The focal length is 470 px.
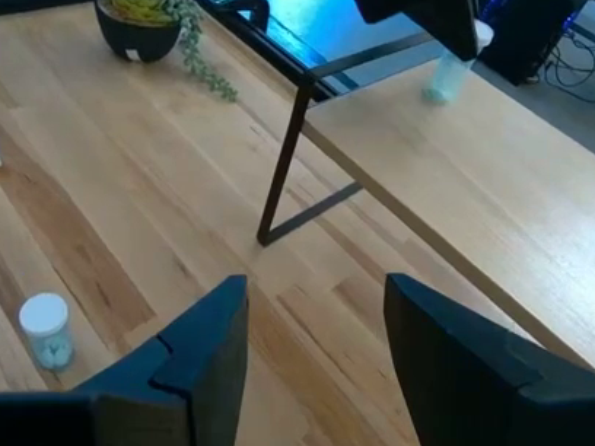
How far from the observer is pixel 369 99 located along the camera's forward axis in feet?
1.18

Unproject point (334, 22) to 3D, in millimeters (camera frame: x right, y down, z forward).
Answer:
(200, -1087, 2541)

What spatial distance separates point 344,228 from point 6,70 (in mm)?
404

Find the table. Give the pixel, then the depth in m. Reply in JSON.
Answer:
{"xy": [22, 226], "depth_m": 0.384}

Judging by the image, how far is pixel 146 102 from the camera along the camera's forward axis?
52.2 centimetres

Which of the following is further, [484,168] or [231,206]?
[231,206]

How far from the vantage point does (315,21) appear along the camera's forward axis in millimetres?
2502

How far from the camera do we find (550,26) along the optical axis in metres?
2.52

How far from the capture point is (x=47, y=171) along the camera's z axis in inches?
16.78

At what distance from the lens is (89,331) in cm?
34.4

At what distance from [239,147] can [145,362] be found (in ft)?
1.51

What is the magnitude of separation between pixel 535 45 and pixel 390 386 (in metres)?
2.77

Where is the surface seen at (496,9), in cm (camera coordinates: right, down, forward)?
(111.8, -120.3, 266.0)

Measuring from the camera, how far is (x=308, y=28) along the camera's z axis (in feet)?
8.00

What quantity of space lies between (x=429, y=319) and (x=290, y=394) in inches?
11.68

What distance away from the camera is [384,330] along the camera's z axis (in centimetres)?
41.5

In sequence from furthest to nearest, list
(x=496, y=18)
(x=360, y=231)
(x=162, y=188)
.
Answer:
(x=496, y=18) > (x=360, y=231) > (x=162, y=188)

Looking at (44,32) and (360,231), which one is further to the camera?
(44,32)
